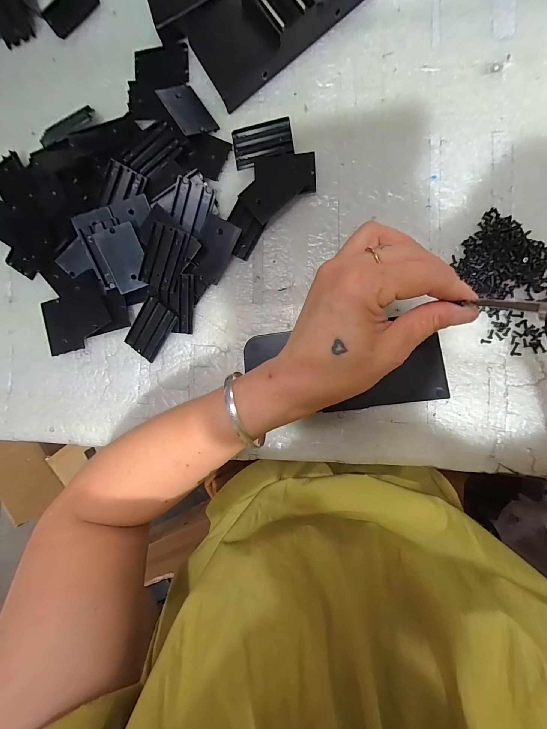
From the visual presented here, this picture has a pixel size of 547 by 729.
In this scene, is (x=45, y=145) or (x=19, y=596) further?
(x=45, y=145)

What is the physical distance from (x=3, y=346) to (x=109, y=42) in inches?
12.78

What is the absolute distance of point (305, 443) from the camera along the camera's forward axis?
275 millimetres

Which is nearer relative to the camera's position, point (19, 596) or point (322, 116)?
point (19, 596)

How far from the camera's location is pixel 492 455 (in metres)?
0.254

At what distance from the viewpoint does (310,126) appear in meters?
0.273

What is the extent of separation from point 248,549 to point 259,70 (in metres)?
0.404

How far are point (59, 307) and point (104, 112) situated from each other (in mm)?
195

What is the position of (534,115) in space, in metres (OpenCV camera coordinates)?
(0.216, -0.206, 0.249)

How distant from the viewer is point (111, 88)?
294 millimetres

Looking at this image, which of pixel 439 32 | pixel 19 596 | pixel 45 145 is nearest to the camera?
pixel 19 596

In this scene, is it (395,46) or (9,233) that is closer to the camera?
(395,46)

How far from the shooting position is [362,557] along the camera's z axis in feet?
0.675

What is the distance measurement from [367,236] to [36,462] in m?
1.313

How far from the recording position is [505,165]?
0.253 m

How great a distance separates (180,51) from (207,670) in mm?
479

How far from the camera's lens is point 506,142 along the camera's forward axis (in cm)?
25.2

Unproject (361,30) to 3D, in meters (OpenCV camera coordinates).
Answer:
(0.079, -0.299, 0.269)

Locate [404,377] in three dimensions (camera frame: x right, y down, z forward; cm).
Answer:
(10.8, 1.1, 24.8)

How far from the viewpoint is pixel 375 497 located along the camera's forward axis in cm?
30.3

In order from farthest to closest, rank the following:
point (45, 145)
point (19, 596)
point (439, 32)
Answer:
point (45, 145) → point (439, 32) → point (19, 596)

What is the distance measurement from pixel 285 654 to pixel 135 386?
0.237 m

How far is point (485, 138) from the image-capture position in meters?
0.255
